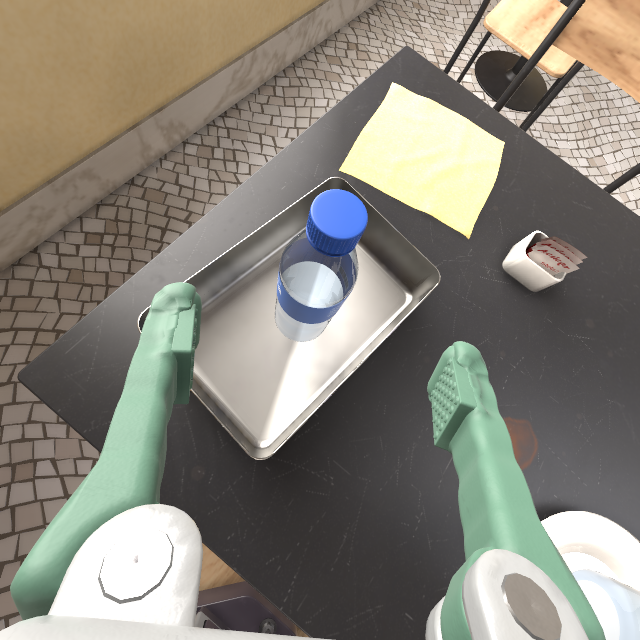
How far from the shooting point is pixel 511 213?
45.0 cm

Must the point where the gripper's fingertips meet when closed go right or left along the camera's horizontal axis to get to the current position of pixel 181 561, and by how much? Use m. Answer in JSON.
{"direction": "left", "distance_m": 0.022}

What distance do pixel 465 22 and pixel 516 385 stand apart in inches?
92.66

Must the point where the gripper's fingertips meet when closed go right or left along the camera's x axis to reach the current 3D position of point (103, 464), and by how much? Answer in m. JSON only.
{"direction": "left", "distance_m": 0.042}

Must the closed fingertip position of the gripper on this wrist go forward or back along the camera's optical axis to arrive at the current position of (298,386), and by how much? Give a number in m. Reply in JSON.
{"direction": "forward", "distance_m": 0.194}

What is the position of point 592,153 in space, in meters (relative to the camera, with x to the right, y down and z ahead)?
(1.432, -0.875, 1.657)

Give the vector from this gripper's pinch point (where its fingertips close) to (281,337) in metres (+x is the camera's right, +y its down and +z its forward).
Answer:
(-0.043, 0.010, 0.206)

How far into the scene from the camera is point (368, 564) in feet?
0.97

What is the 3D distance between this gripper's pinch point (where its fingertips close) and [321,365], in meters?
0.21

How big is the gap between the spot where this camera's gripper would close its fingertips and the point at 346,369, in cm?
20.8

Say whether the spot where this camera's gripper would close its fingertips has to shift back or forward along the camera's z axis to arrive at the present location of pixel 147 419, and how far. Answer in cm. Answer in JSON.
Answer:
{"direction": "back", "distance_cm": 6.5}

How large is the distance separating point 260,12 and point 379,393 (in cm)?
150.6

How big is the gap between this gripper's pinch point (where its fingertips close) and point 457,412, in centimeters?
5.8

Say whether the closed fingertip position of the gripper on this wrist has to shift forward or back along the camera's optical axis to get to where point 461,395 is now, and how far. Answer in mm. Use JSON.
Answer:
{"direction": "back", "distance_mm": 30}

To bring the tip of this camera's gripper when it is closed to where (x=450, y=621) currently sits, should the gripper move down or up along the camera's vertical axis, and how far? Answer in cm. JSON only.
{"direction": "down", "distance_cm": 4.7}

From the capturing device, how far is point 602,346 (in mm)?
410

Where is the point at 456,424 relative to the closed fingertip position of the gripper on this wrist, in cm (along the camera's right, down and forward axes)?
(4.4, 2.6, -3.0)

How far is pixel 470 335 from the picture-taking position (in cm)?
38.2

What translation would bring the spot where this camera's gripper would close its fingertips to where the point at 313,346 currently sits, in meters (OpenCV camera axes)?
(-0.008, 0.020, 0.209)

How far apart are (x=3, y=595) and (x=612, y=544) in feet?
4.18
